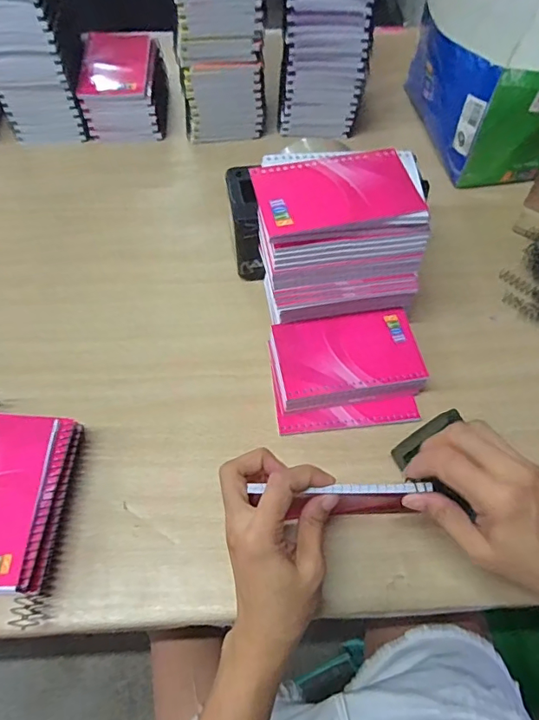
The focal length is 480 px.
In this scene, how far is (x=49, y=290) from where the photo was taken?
0.539 m

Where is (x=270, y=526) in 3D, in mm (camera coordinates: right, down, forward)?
(1, 108, 315)

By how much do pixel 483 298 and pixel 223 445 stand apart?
0.321 metres

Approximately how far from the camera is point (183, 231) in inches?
22.74

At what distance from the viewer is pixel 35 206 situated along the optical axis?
24.20 inches

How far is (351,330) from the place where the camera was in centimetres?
46.3

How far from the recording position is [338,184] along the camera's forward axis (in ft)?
1.315

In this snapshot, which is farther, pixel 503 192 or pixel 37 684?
pixel 37 684

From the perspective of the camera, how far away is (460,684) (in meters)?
0.494

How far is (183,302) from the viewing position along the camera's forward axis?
530mm

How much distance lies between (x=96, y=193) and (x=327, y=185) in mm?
357

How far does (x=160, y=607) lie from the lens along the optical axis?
0.378m

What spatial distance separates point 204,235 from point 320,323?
197mm

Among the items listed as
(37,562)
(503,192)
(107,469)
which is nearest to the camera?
(37,562)

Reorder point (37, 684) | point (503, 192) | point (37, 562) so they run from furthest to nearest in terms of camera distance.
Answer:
point (37, 684) → point (503, 192) → point (37, 562)

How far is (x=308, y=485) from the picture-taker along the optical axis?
13.00 inches

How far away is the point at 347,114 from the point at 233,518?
53.2cm

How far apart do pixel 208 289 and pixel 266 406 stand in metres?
0.160

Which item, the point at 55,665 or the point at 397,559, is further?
the point at 55,665

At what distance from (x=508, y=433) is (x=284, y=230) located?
277mm

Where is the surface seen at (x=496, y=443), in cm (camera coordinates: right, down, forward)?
(14.9, 5.5, 31.9)

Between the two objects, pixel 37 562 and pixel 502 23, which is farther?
pixel 502 23

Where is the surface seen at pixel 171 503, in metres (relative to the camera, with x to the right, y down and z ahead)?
(-0.085, 0.124, 0.419)
